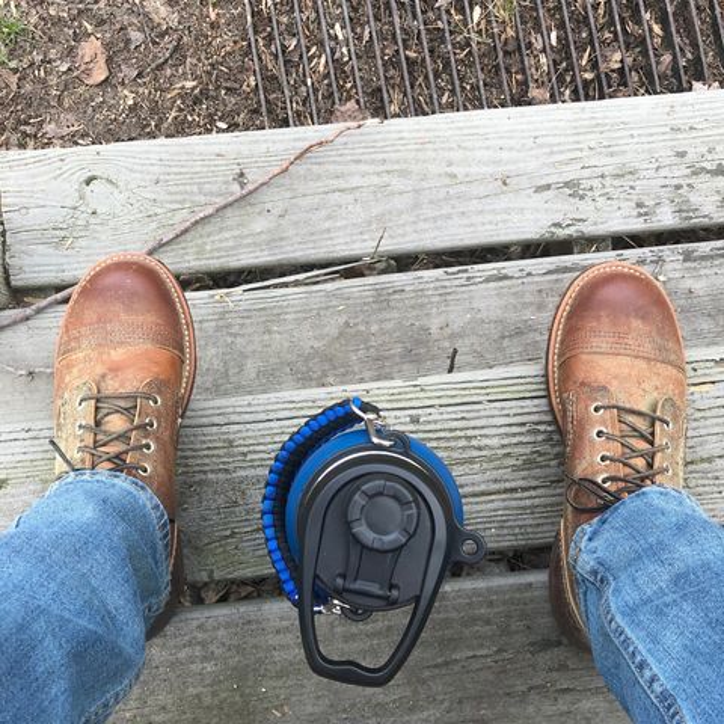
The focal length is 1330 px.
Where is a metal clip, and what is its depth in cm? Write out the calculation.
Location: (373, 426)
Opposite edges: (350, 400), (391, 447)
Size in the image = √((391 − 350)² + (447 − 400)²) = 62 px
True size ≈ 3.8 cm
Distance from the camera = focal length × true size / size in the image = 1330 × 3.8 / 62 = 81.5 cm
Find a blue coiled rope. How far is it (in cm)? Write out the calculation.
Location: (285, 480)
Opposite edges: (282, 589), (335, 403)
Size in the image = √((335 − 282)² + (589 − 403)²) = 193 px
True size ≈ 12.5 cm
Distance from the camera = focal length × true size / size in the image = 1330 × 12.5 / 193 = 86.1 cm
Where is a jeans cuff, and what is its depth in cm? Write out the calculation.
Location: (150, 506)
Opposite edges: (101, 471), (169, 595)
Size in the image = √((169 − 101)² + (595 − 471)²) = 141 px
True size ≈ 9.8 cm
Distance from the camera = focal length × true size / size in the image = 1330 × 9.8 / 141 = 92.4 cm
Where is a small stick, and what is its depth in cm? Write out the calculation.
Location: (248, 187)
Opposite edges: (145, 251), (365, 121)
Size in the image = √((365 − 145)² + (251 − 121)²) = 256 px
True size ≈ 19.5 cm
Distance from the camera = focal length × true size / size in the image = 1330 × 19.5 / 256 = 101.3 cm
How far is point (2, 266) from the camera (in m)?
1.005
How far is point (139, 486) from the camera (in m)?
0.928
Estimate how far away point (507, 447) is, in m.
0.979
